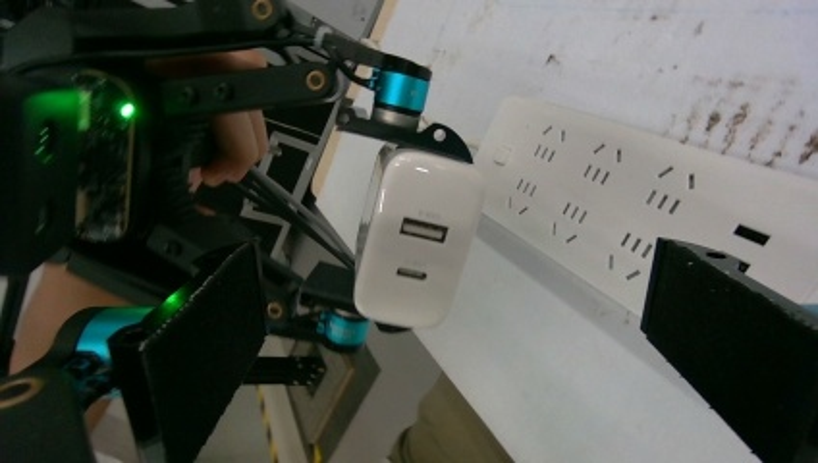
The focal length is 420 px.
**Question:** relative to the white plug block seen at [600, 188], is the white power adapter left or right in the picture?
A) left
B) right
**Answer:** A) left

**Question:** Does sliding the white plug block seen at [600, 188] across to the white power adapter bring it closer to the camera or take it farther from the camera?
A) closer
B) farther
**Answer:** A) closer

**Question:** is a 4 cm opening between the fingers too small for the white power adapter?
A) Yes
B) No
**Answer:** B) No

